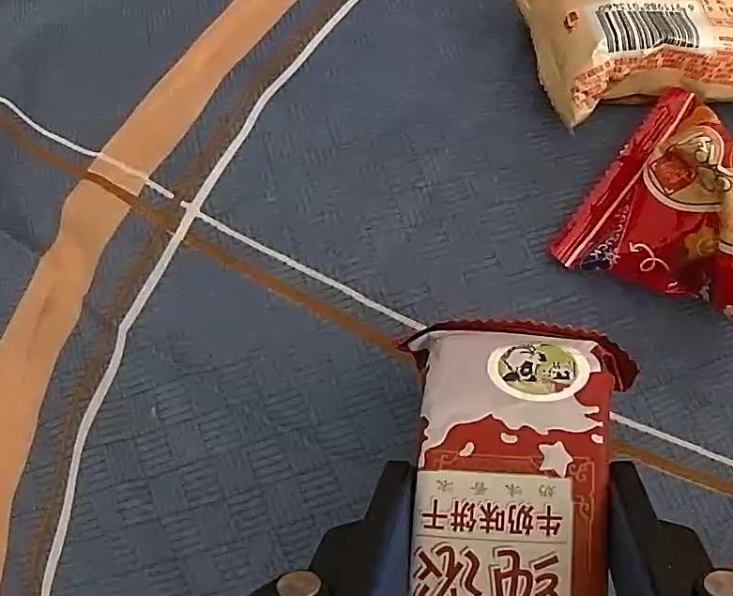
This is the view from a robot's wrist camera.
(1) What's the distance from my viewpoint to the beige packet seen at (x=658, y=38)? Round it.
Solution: about 14 cm
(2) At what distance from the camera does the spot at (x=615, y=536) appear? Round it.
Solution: about 9 cm
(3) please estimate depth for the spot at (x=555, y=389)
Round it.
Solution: about 11 cm
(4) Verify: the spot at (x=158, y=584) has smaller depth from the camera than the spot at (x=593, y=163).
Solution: yes
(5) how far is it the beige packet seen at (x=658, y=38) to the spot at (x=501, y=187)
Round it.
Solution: about 7 cm
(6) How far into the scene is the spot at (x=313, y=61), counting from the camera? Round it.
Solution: about 18 cm
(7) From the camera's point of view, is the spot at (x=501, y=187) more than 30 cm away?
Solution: no
